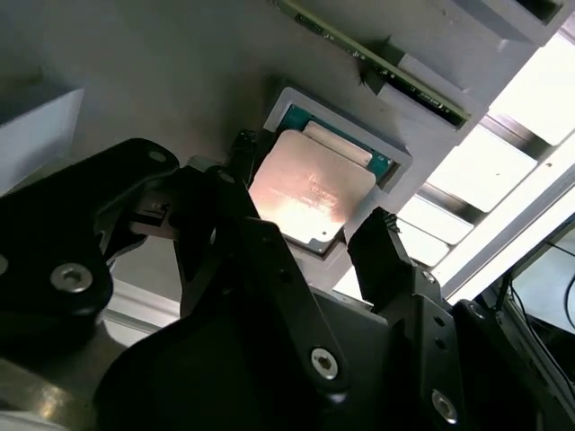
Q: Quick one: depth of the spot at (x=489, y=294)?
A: approx. 41.0 inches
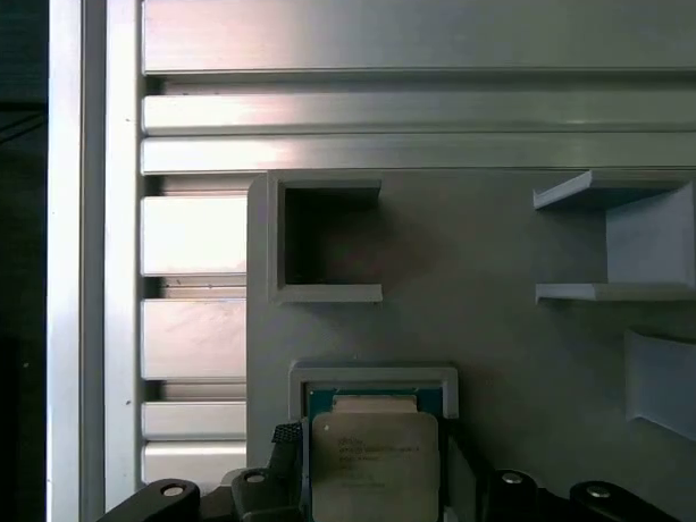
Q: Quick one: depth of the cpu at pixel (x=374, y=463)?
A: approx. 5.9 inches
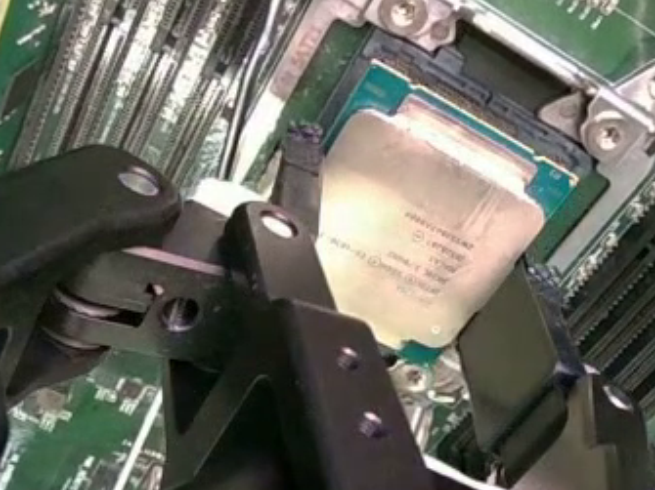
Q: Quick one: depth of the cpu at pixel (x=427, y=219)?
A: approx. 5.7 inches
